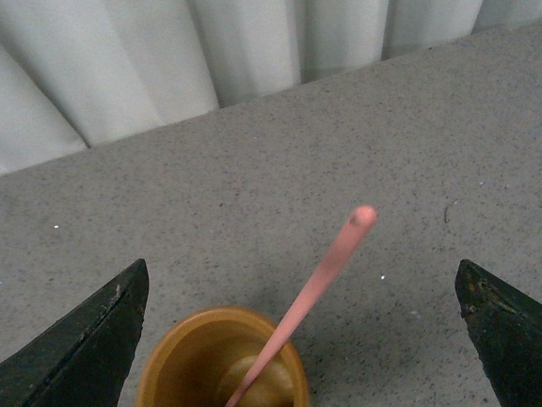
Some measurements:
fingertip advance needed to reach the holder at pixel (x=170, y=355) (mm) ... 48
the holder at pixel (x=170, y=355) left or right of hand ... left
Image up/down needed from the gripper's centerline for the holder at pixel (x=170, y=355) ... down
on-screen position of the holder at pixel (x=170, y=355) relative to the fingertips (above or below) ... below
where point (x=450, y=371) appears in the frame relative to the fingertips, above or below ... below
